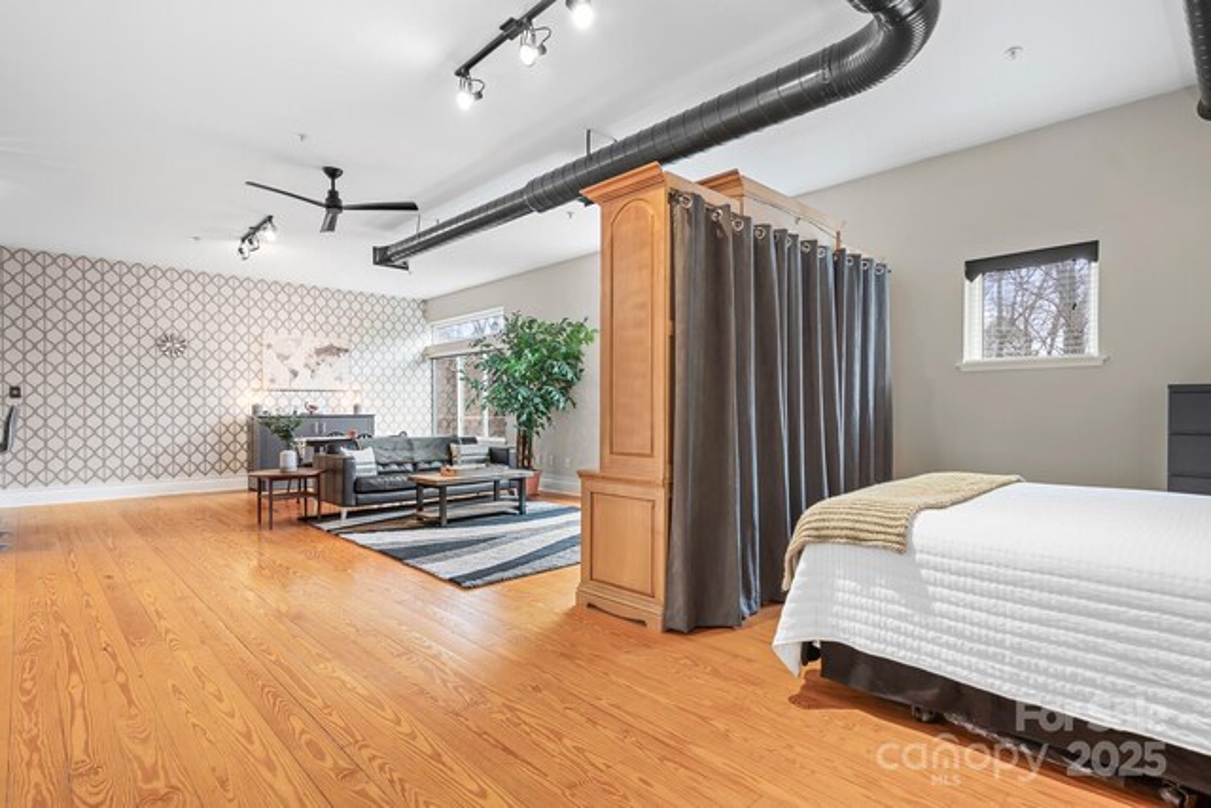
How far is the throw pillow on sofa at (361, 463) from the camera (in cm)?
622.7
